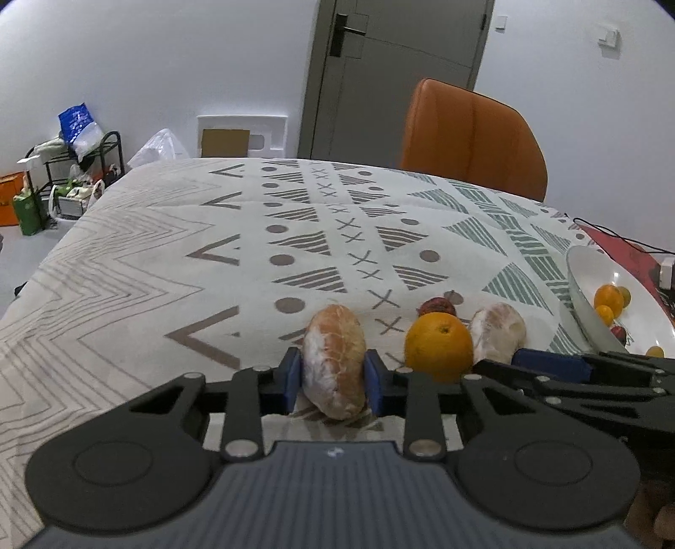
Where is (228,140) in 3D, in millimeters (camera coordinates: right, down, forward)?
(-527, -699, 1381)

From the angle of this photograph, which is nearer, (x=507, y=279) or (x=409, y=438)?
(x=409, y=438)

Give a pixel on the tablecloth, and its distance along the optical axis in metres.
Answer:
(169, 254), 0.217 metres

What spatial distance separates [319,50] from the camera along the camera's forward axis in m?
1.189

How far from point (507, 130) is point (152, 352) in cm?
88.0

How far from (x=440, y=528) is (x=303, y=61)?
63.84 inches

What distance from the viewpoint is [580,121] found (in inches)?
29.80

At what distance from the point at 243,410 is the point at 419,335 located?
0.359ft

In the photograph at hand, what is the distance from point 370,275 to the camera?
0.752 feet

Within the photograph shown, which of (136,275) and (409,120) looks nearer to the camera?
(136,275)

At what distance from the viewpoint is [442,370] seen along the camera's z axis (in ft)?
0.502

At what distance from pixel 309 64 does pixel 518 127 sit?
41.02 inches

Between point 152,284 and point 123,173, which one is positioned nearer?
point 152,284

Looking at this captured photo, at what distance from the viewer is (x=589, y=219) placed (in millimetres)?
792

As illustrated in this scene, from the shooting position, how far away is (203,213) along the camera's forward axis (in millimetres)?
267

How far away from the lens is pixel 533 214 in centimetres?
42.6

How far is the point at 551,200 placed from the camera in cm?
97.6

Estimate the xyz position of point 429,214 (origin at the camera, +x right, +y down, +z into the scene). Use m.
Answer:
(0.103, -0.073, 0.325)
